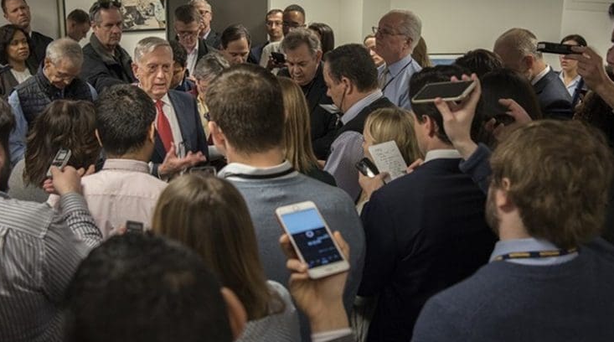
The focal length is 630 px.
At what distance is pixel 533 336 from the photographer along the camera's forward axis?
1112 mm

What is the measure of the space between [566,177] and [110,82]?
3469 millimetres

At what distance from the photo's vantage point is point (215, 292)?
2.42 ft

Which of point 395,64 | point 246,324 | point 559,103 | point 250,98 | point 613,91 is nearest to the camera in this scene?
point 246,324

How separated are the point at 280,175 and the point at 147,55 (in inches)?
71.6

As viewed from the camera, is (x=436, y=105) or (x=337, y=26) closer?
(x=436, y=105)

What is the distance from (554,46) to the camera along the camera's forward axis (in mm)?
2614

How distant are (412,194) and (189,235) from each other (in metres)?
0.74

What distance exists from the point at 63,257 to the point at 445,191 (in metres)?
0.96

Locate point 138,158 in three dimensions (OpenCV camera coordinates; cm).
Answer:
(-53, -4, 201)

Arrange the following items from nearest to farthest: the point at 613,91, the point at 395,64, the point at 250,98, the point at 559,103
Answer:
1. the point at 250,98
2. the point at 613,91
3. the point at 559,103
4. the point at 395,64

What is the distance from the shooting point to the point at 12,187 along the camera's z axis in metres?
2.20

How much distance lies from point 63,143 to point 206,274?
5.39 feet

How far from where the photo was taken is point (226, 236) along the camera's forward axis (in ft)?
3.67

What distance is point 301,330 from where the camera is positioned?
1463mm

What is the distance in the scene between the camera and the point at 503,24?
621 cm

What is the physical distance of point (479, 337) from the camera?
1.09 metres

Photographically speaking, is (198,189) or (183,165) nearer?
(198,189)

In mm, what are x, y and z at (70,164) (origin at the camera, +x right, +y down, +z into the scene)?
(-805, -21, 2176)

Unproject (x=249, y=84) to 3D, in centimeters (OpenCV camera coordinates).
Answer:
(-15, -23, 169)

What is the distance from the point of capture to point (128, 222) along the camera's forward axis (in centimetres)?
140

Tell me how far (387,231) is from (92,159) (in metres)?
1.12

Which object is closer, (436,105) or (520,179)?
(520,179)
